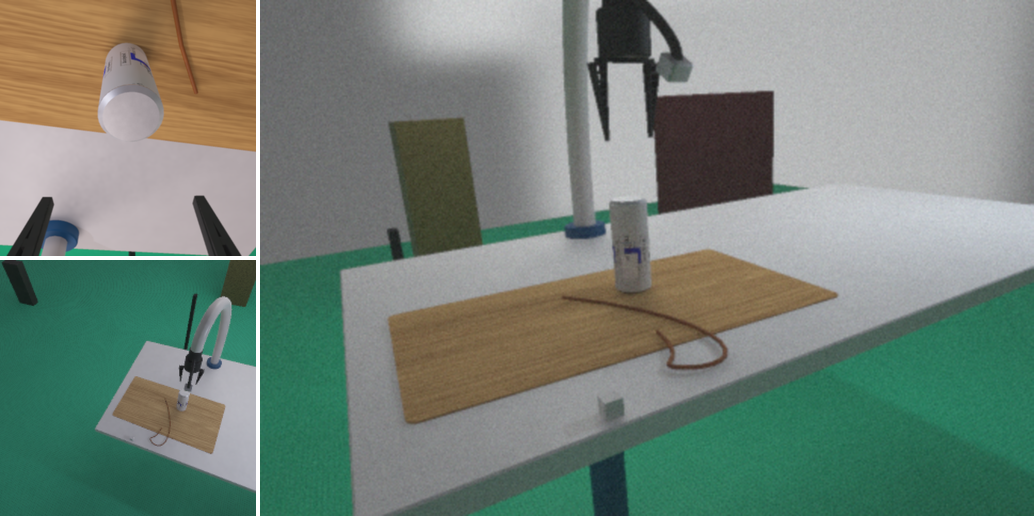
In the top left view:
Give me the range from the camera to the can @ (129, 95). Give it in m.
0.168 m.

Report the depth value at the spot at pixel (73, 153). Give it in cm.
37.3 cm.

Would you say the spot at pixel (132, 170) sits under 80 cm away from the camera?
Yes.

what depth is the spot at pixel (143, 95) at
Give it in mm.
168 mm.

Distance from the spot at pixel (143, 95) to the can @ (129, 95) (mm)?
11 mm.

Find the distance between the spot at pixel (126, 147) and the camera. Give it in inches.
14.5 in.

